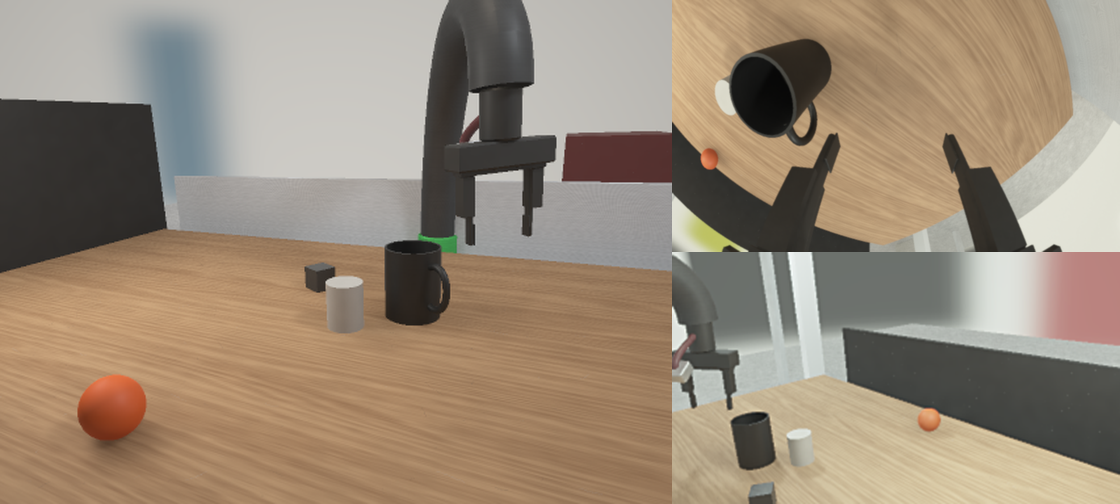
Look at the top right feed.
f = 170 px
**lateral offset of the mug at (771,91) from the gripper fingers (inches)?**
Left: 5.8 in

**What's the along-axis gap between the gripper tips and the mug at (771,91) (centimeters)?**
6.1 cm

